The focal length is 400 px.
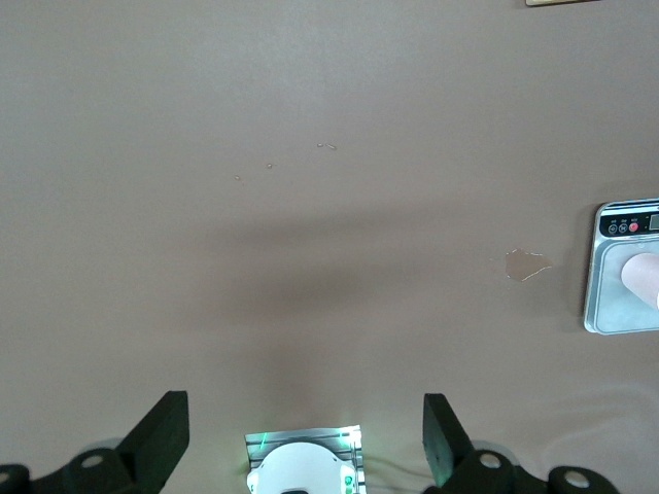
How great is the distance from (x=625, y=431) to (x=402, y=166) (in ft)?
2.03

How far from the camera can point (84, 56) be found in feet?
1.59

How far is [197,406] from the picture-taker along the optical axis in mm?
649

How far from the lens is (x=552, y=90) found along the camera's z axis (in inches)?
20.18

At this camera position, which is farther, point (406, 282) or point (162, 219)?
point (406, 282)

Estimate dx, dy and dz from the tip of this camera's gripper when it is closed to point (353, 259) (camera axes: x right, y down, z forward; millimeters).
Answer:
(41, -50, 414)

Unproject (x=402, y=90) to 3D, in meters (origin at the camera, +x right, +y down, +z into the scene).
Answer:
(0.088, -0.206, 0.508)

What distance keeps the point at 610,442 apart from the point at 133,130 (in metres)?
0.92

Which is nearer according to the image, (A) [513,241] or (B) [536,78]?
(B) [536,78]

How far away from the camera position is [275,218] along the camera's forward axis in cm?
55.6

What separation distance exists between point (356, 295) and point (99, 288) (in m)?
0.38

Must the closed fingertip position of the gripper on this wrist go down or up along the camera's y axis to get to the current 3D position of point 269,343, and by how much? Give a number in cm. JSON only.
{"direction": "down", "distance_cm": 8.0}

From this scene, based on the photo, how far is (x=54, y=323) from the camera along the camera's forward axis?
59.5 centimetres

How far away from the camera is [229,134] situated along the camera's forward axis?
51.8 centimetres

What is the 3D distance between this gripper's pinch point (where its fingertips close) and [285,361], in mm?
482

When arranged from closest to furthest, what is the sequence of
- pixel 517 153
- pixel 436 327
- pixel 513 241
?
pixel 517 153 → pixel 513 241 → pixel 436 327

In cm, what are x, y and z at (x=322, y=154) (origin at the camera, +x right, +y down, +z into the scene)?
(-1.3, -12.8, 53.0)

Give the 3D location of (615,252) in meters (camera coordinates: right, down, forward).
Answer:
(0.396, 0.002, 0.554)

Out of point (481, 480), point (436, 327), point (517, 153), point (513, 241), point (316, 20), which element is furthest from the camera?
point (436, 327)

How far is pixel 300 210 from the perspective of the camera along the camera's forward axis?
0.55 m

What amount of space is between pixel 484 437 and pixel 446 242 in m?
0.37

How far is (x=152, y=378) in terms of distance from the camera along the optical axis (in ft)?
2.07

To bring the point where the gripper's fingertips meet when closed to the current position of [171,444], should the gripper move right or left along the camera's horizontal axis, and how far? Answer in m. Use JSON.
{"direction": "left", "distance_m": 0.045}

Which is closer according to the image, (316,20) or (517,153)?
(316,20)

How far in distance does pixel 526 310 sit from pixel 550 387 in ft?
0.51

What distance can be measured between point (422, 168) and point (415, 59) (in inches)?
5.37

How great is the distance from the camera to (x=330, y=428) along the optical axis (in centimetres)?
67.2
